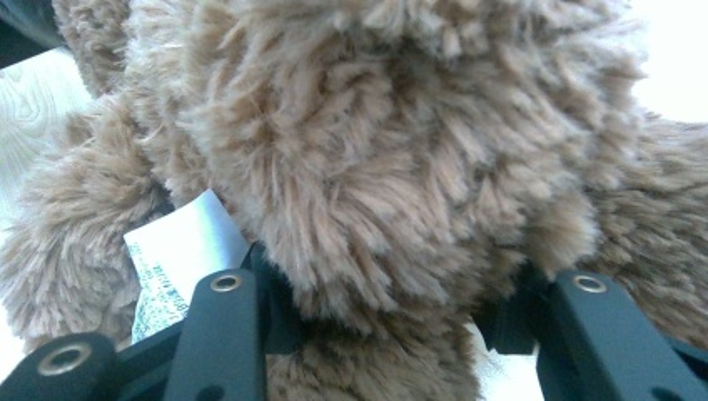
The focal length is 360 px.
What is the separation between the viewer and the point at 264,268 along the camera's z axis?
0.079m

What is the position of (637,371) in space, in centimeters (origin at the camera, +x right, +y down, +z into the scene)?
(4.1, 2.5, 5.2)

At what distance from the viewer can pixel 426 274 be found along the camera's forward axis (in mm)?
70

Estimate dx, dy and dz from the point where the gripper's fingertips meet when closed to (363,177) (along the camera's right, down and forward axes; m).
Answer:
(-0.007, -0.011, -0.042)

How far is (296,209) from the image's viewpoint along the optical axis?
72 mm

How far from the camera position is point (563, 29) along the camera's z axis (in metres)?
0.063

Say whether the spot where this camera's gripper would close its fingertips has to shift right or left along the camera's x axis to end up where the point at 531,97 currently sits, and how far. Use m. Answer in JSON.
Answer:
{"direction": "right", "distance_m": 0.023}

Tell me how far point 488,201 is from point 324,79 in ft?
0.128

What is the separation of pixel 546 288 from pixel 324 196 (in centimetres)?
4.7

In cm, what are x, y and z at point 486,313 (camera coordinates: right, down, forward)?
(2.9, 2.5, 7.9)

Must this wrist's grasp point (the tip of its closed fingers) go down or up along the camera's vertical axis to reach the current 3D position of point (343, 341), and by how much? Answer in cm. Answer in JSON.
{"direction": "down", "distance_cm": 2.5}

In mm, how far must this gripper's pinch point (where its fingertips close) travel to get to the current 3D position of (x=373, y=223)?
42

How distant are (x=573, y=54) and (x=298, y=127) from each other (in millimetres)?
52

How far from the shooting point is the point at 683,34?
0.232 metres

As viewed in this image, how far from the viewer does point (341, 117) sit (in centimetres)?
7.1

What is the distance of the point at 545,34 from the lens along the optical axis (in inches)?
2.48

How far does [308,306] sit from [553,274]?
49mm

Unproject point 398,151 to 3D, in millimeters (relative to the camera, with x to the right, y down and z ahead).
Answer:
(9, -9, 69)

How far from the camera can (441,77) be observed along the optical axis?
2.63 inches

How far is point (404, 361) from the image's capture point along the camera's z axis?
0.261ft

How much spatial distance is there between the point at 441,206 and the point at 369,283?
2.0 cm

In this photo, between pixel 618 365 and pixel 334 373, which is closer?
pixel 618 365

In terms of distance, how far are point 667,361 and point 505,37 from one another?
57mm
